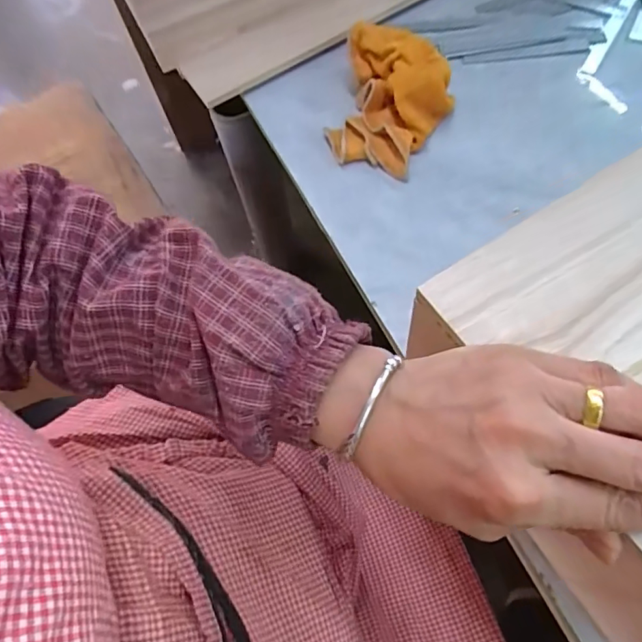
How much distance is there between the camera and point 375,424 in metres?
0.214

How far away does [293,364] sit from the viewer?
0.725 ft

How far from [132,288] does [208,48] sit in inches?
14.59

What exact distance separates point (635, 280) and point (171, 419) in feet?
1.106

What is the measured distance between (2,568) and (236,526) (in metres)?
0.229

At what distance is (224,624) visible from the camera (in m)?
0.298

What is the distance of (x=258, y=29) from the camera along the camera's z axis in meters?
0.518

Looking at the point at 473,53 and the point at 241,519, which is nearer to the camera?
the point at 241,519

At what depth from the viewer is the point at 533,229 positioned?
258mm

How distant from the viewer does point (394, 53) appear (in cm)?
45.4

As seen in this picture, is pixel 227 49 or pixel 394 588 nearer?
pixel 394 588

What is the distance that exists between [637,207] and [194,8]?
416 millimetres

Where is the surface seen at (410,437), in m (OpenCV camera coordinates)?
(0.037, 0.048, 0.204)

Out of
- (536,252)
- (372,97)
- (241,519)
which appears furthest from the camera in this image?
(372,97)

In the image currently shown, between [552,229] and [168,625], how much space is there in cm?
29.3

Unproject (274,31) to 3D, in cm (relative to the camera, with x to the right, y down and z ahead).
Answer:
(-4.8, -29.5, 52.3)

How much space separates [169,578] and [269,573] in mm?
90

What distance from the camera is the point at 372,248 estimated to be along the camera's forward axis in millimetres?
410

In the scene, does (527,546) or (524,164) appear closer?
(527,546)

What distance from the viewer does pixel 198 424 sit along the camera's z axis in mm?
413

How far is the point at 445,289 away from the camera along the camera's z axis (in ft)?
0.814

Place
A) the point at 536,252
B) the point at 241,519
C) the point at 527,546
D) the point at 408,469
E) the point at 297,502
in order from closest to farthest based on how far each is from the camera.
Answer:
the point at 408,469
the point at 536,252
the point at 527,546
the point at 241,519
the point at 297,502

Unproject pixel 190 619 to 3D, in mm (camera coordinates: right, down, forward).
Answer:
(-74, 171, 284)
